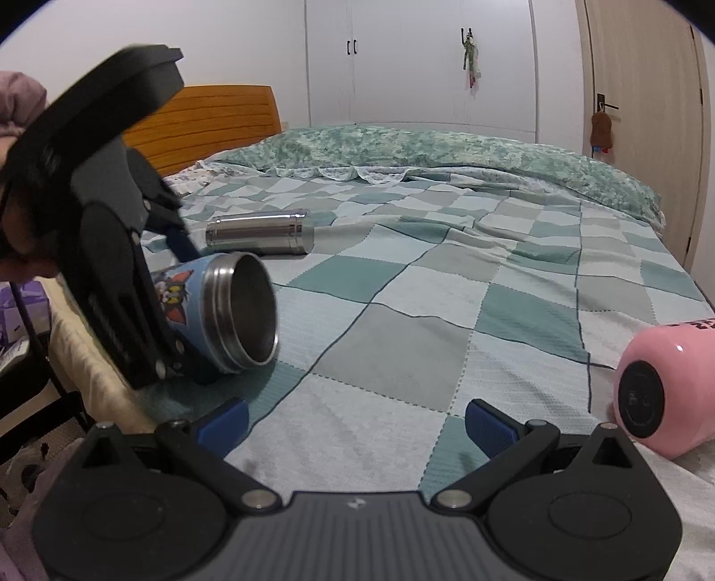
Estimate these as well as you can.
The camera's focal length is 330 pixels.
Operator: Estimate the depth separation of the point at (x=325, y=300) relative to the point at (x=532, y=378). Report lengths in mm. A rough figure will do. Spell it out.
Robot: one hundred nine millimetres
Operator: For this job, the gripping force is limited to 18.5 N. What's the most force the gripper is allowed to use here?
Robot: 18.5 N
Operator: What's the straight distance from the steel flask at (x=259, y=233) over to the point at (x=271, y=158)? Report lengths in mm. A rough figure will do. Spell it out.
Robot: one thousand twenty millimetres
Operator: what depth is the steel flask at (x=259, y=233) at
Report lengths in mm. A rough figure will do. Spell it out.
Robot: four hundred twenty millimetres
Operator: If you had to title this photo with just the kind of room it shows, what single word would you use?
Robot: Bedroom
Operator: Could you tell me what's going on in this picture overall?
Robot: A black gripper on the left holds a cylinder with a cartoon picture and a metal rim above a bed with a green, grey and white checked cover. A shiny metal cylinder lies further back and a rounded pink object sits at the right edge. White cupboards and a wooden door are in the background.
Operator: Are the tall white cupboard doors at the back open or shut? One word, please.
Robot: Shut
Operator: checking depth order, the point at (x=271, y=158) or the point at (x=465, y=438) nearer the camera?
Robot: the point at (x=465, y=438)
